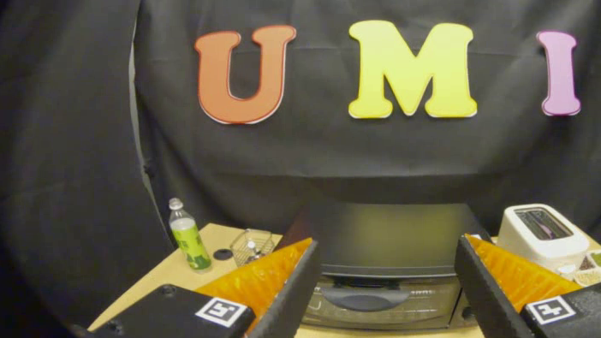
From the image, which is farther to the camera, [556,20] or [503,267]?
[556,20]

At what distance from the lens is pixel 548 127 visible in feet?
1.790

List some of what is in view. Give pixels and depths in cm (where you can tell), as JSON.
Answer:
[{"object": "green-labelled bottle", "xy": [188, 237], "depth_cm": 55.8}, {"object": "small wire basket", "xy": [251, 244]}, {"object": "white pop-up toaster", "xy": [543, 235], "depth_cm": 33.4}, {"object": "dark toaster oven", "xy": [382, 267], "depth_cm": 32.9}]

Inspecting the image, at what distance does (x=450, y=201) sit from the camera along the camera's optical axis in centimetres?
66.8

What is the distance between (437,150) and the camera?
2.125ft

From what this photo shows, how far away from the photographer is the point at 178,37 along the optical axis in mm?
732

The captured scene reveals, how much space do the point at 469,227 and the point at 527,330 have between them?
1.273 ft

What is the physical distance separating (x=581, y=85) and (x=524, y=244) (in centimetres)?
64.3

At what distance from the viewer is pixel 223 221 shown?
0.870m

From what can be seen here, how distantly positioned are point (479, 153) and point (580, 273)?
450 millimetres

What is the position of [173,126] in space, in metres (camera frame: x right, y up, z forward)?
(-0.406, 0.134, 0.801)

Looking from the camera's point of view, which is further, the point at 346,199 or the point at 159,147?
the point at 159,147

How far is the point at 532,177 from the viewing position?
0.605 meters

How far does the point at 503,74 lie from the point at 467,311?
67.3 centimetres

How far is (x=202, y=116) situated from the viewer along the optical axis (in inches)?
30.68

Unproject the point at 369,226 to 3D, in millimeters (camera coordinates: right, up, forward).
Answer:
(106, -107, 433)

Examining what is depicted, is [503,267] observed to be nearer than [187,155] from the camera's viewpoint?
Yes

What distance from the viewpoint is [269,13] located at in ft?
2.244
